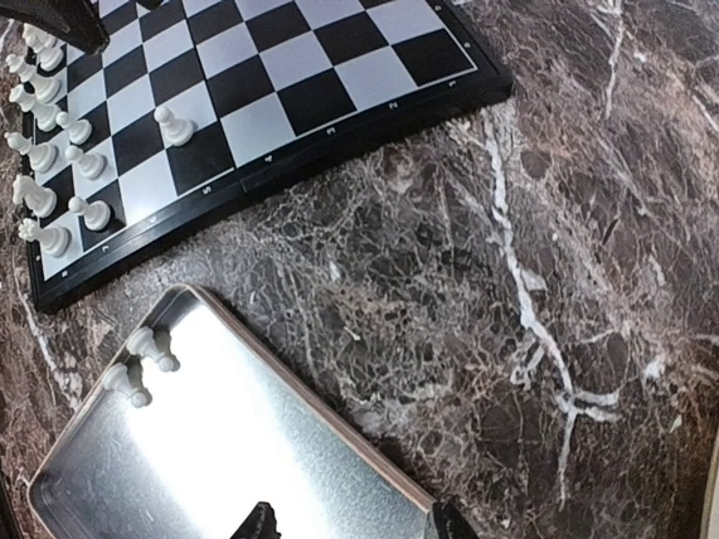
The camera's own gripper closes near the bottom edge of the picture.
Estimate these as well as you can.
What 3D move, in the hand's own frame, puts the fingertips on the white pawn located at x=176, y=129 in millimeters? Reply in plain English.
Approximately 90 mm left, 83 mm up and 154 mm forward.

In this image, how far are the gripper's fingertips from the board located at x=291, y=87 in millimeters? Reply in plain English.
192 mm away.

